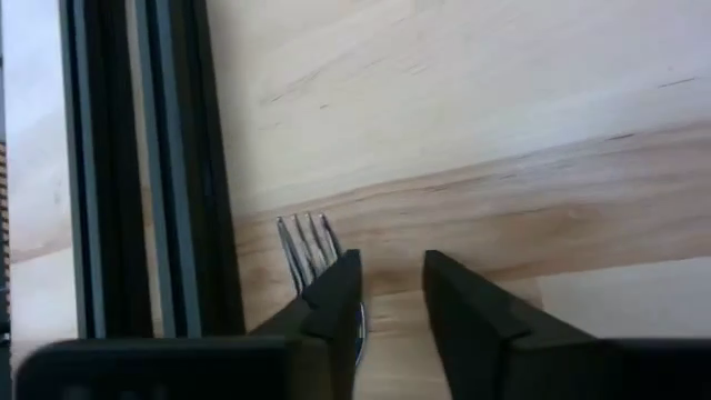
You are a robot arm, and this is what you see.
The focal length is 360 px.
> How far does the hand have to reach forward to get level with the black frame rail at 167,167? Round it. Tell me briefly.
Estimated 4 centimetres.
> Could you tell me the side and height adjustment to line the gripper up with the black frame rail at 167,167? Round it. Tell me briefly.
8 centimetres to the left and 2 centimetres up, roughly.
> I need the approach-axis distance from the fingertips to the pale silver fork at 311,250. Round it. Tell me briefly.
2 centimetres along the approach axis.
